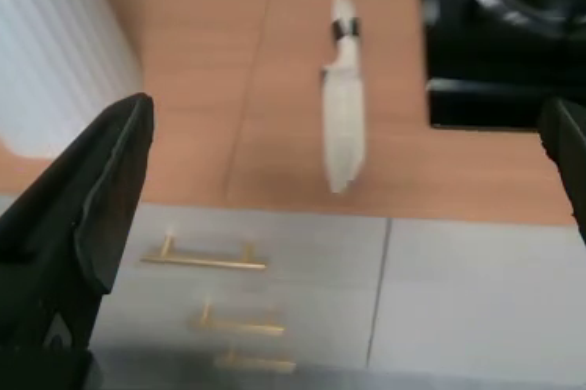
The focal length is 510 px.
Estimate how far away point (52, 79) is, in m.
0.441
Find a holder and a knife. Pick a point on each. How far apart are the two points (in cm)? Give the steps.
Holder: pixel (11, 21), depth ≈ 38.9 cm
Knife: pixel (347, 111), depth ≈ 48.5 cm
Offset across the image ≈ 27.3 cm
Depth offset = 48.5 - 38.9 = 9.6 cm
Total distance = √(offset across the image² + depth offset²) = √(27.3² + 9.6²) = 28.9 cm
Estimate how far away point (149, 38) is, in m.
0.579
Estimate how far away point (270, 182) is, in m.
0.463
